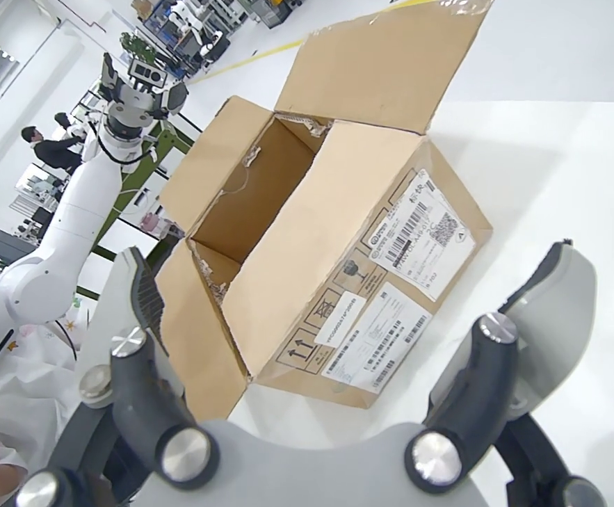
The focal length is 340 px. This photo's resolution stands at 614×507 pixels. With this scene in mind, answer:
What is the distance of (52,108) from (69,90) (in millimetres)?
440

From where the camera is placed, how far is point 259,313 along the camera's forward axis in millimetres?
300

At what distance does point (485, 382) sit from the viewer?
0.231ft

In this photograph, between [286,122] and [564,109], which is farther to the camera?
[286,122]

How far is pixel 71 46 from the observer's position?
18.215ft

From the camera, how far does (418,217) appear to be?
273 millimetres

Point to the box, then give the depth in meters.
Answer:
[337,206], 0.279 meters

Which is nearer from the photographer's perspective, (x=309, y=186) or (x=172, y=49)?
(x=309, y=186)

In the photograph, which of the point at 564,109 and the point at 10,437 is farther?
the point at 10,437

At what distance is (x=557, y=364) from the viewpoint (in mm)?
76

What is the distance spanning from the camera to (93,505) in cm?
6.8

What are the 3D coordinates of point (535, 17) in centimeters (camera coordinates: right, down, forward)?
(99.7, -103.2, 126.3)

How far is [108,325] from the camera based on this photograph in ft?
0.311

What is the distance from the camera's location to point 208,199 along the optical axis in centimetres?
50.2

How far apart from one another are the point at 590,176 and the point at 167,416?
384 millimetres

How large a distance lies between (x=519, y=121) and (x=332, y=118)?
22.8cm

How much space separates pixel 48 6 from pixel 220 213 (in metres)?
7.709

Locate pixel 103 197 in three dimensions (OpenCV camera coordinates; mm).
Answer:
(-391, -107, 638)
